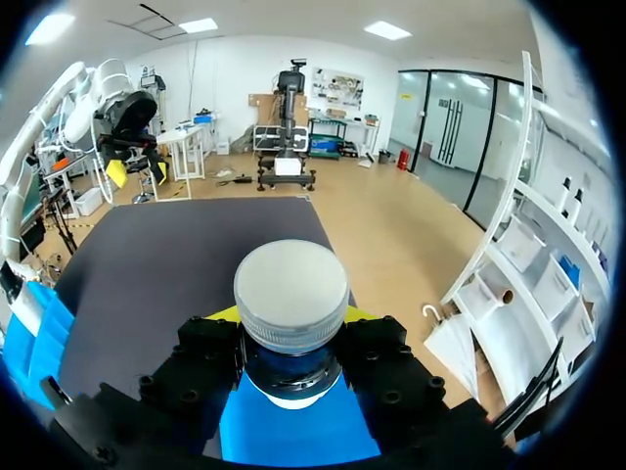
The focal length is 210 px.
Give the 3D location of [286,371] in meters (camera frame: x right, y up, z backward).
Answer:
(-0.007, -0.065, -0.078)

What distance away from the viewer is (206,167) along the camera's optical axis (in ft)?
9.48

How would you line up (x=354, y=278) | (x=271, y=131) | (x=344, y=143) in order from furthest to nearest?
(x=344, y=143) > (x=271, y=131) > (x=354, y=278)

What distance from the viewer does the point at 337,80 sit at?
340.5 centimetres

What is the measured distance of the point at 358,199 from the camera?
7.959ft

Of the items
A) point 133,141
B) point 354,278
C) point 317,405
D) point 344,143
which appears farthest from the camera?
point 344,143

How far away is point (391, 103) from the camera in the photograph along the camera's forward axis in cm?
381.1

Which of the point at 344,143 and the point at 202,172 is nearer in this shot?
the point at 202,172

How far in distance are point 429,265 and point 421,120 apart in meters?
3.23

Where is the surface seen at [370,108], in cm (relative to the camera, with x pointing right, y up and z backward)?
(152.5, 268.3, -384.9)

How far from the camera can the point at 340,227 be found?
191.6cm

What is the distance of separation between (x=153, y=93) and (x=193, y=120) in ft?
4.76

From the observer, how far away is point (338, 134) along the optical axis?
3853 mm

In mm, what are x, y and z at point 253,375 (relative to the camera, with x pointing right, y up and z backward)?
(-26, -79, -89)

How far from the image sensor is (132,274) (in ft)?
1.00

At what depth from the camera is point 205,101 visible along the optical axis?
3.15 meters

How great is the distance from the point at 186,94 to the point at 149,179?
2.03m

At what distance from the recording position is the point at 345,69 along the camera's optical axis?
10.679 ft

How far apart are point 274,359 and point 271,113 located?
401.8cm

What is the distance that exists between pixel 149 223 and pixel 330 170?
299.1 centimetres

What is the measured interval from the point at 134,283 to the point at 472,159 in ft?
12.24

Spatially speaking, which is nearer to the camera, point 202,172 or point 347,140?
point 202,172

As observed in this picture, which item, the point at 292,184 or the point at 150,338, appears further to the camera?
the point at 292,184
